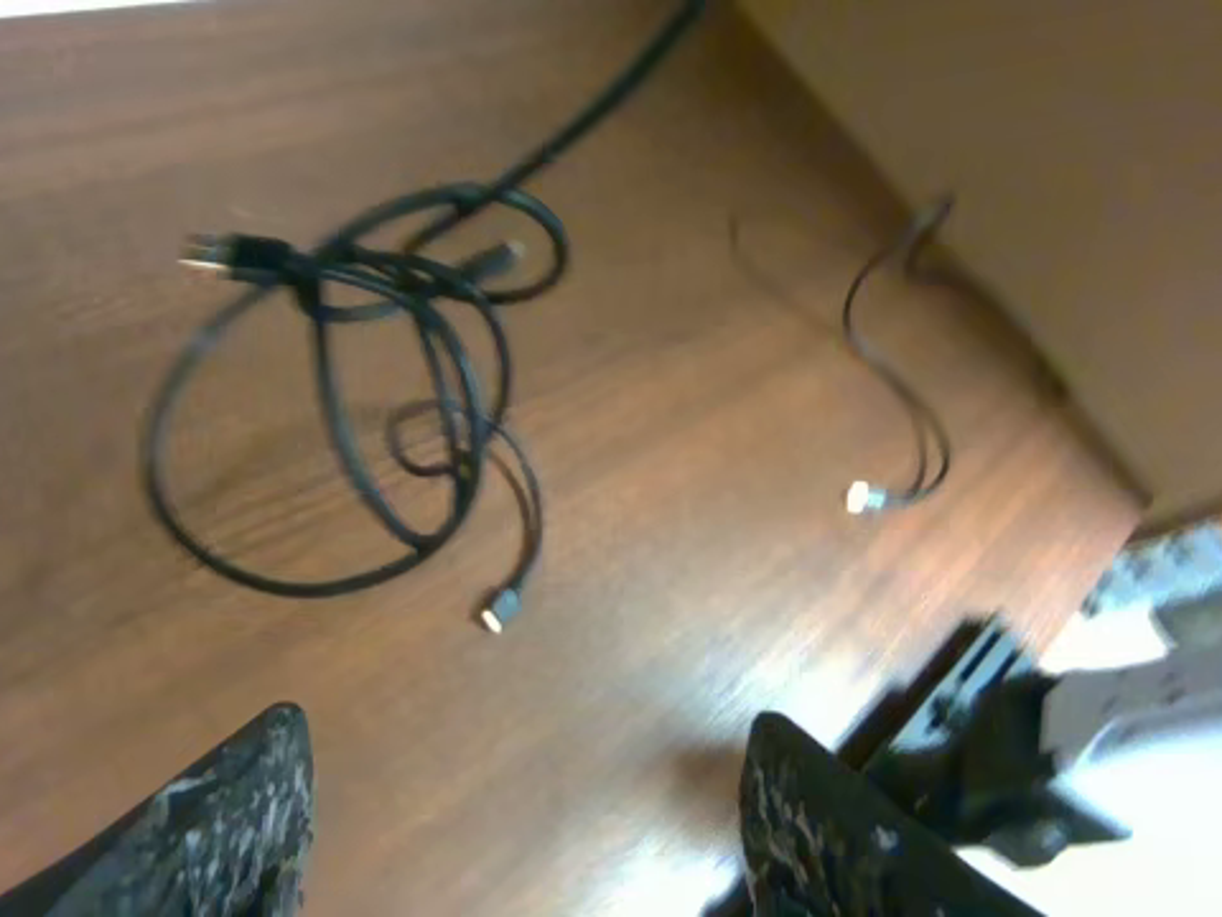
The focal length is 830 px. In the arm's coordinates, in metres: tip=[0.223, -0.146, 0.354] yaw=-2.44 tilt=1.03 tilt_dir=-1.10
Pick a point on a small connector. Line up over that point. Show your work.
Small connector: pixel (500, 612)
Spot straight below the gripper: (260, 891)
Offset right in the picture ~ 0.115 m
Offset up in the picture ~ 0.156 m
Picture right, in the arm's axes = (cos(yaw), sin(yaw)) = (cos(-2.44), sin(-2.44)) = (-0.764, -0.645)
Picture up, in the arm's axes = (-sin(yaw), cos(yaw)) = (0.645, -0.764)
Move = offset right * picture right + offset up * picture up = 0.115 * (-0.764, -0.645) + 0.156 * (0.645, -0.764) = (0.013, -0.193) m
New position = tip + move = (0.223, -0.146) + (0.013, -0.193) = (0.236, -0.339) m
Length of the move = sqrt(0.013**2 + (-0.193)**2) = 0.193 m
Lined up already (within 0.02 m)? 0.193 >= 0.02, so no
